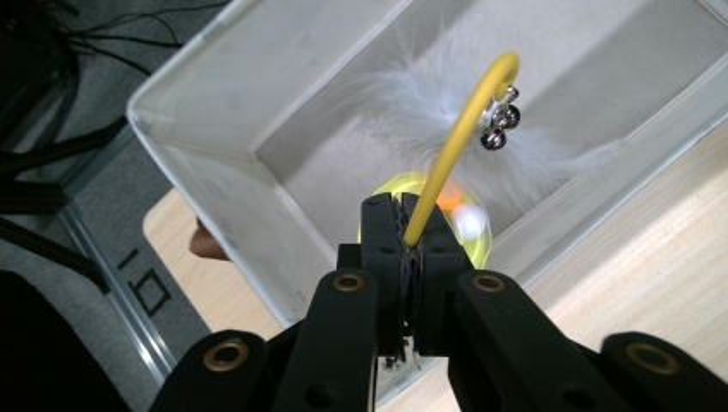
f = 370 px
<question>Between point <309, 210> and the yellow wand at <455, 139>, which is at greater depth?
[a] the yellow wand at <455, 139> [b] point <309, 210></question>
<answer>[b] point <309, 210></answer>
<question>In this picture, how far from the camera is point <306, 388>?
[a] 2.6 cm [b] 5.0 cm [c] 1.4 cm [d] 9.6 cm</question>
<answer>[b] 5.0 cm</answer>
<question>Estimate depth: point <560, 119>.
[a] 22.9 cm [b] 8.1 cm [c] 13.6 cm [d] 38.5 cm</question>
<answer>[d] 38.5 cm</answer>
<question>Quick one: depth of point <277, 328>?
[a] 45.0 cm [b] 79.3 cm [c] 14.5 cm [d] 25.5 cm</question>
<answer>[a] 45.0 cm</answer>
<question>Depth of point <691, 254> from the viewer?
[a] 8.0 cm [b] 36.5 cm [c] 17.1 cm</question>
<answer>[b] 36.5 cm</answer>
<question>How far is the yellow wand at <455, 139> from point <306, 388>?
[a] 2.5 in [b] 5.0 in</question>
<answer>[a] 2.5 in</answer>
